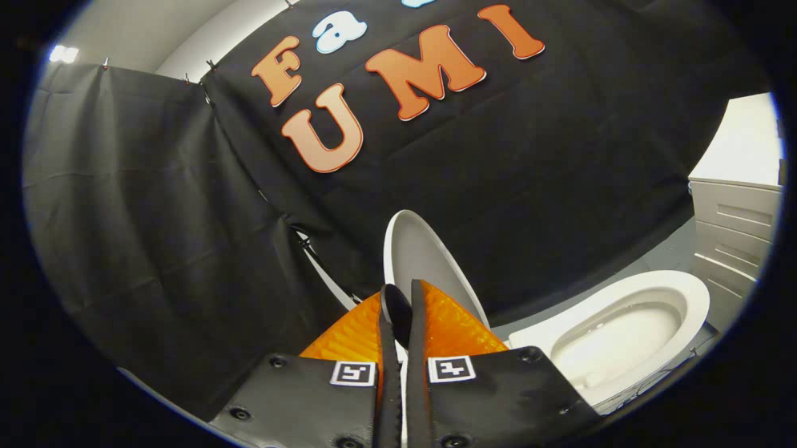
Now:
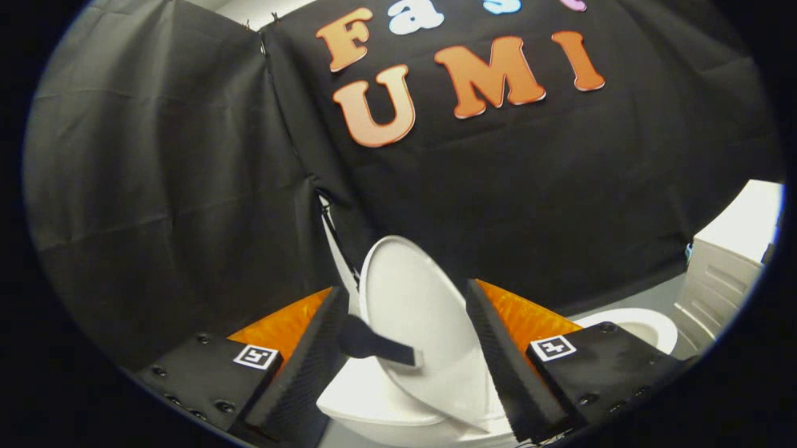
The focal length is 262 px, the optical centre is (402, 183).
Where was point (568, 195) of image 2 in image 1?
[543, 171]
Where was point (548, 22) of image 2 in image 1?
[470, 2]
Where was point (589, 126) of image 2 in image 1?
[542, 95]
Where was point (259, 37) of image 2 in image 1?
[201, 88]
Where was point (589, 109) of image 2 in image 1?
[535, 77]
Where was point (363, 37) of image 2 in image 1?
[294, 65]
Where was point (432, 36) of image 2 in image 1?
[360, 46]
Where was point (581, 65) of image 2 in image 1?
[515, 35]
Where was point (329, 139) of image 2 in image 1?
[290, 173]
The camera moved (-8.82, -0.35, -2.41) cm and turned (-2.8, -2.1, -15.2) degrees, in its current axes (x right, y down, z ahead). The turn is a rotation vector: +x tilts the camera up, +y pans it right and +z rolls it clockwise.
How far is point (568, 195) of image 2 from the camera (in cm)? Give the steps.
Match in image 1: (543, 171)
Lens distortion: too large to triangulate
Estimated depth ≈ 82.8 cm
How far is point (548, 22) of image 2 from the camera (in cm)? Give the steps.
Match in image 1: (470, 2)
Lens distortion: too large to triangulate
Estimated depth ≈ 76.7 cm
